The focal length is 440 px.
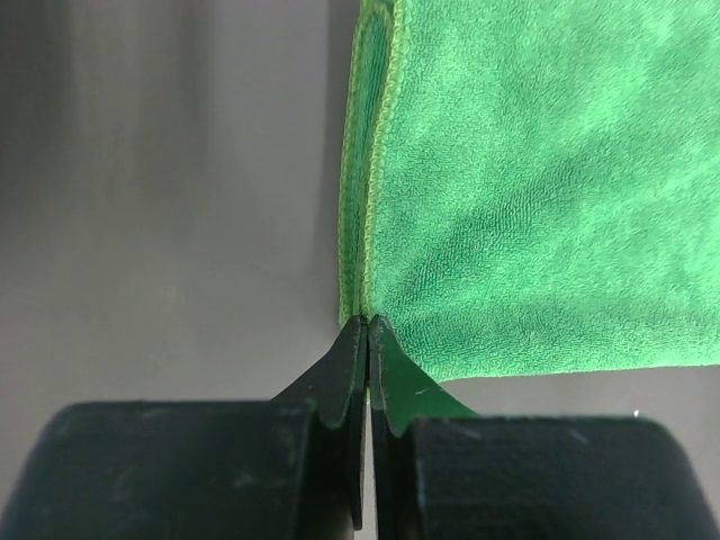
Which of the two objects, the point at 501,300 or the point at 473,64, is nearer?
the point at 473,64

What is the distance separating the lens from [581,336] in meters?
0.18

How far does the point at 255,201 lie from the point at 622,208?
13.9 cm

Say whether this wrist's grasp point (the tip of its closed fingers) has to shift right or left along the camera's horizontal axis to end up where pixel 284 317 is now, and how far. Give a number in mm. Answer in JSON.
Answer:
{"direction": "left", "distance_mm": 32}

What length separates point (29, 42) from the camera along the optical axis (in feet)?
0.42

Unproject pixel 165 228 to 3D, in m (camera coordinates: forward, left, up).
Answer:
(0.150, 0.069, 0.014)

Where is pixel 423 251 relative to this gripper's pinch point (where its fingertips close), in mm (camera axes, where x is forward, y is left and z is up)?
(7, -20, 26)

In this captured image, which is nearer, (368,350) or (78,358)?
(368,350)

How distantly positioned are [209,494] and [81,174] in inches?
5.67

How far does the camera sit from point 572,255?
0.555ft

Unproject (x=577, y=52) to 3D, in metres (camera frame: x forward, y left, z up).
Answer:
(0.150, -0.073, 0.075)

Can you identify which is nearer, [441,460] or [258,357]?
[441,460]

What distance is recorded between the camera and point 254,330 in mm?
167

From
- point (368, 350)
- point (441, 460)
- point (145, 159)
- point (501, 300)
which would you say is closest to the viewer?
point (441, 460)

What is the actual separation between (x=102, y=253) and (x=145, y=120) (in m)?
0.05

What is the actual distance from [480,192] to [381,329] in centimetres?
6.3

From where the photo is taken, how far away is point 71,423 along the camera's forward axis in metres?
0.03

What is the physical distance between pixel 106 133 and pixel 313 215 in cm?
7.1

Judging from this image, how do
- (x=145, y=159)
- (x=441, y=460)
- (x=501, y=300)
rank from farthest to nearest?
(x=501, y=300), (x=145, y=159), (x=441, y=460)

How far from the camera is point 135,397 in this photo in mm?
165

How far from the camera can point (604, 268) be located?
17.5 cm

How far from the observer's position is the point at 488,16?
141 mm

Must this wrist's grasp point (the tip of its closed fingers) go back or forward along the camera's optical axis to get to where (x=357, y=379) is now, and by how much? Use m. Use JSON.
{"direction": "back", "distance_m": 0.057}

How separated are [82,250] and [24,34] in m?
0.07

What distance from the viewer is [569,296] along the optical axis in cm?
17.5

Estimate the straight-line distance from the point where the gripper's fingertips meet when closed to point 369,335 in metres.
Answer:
0.02

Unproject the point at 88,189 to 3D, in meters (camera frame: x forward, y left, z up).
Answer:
(0.142, 0.090, 0.026)
